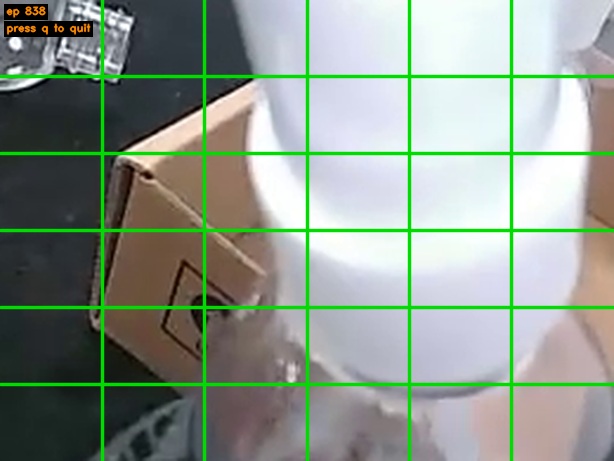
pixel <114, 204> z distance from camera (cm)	22.0
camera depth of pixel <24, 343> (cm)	23.4
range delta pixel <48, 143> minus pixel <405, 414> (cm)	17.5
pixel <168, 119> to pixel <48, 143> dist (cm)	3.4
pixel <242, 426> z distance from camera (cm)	11.0
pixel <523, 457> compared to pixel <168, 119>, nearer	pixel <523, 457>
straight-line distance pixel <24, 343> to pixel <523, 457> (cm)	15.4
